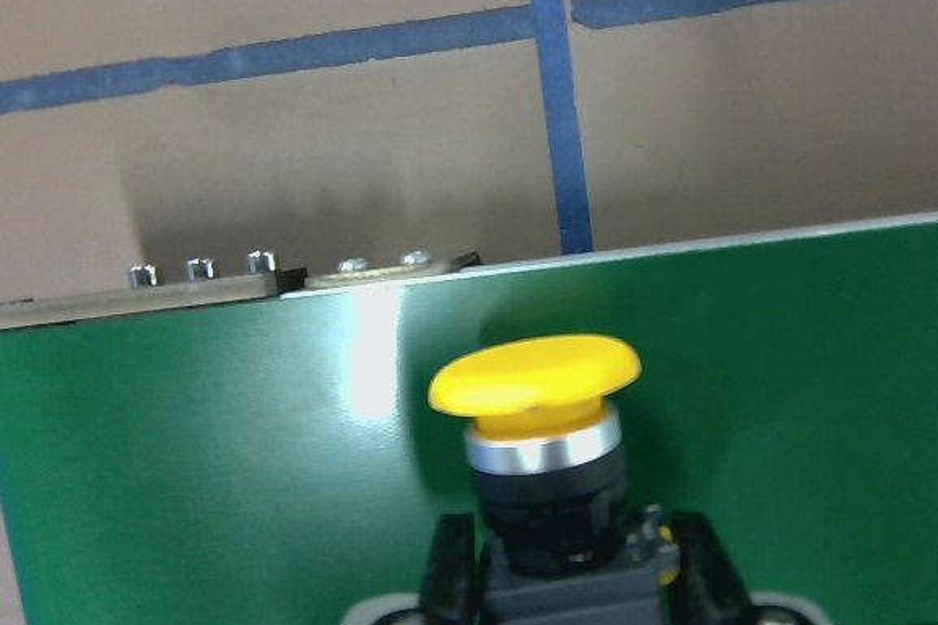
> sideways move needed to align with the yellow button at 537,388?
1.0 cm left
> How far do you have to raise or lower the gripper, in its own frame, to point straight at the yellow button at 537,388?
4.1 cm up
